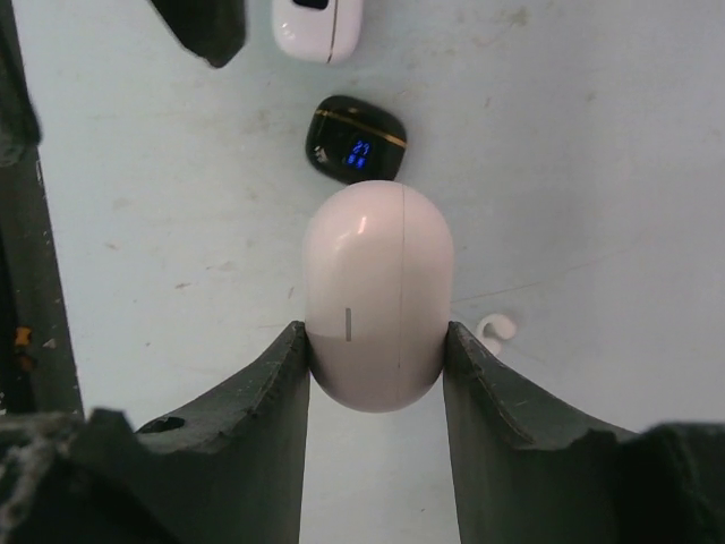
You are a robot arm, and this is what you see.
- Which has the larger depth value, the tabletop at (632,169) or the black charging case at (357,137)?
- the tabletop
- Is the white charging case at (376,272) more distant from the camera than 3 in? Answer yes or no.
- yes
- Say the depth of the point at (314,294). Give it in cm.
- 12.7 cm
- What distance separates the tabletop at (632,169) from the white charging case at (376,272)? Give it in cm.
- 29.0 cm
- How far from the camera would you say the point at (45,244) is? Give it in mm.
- 249 mm
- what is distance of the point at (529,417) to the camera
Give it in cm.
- 7.4 cm
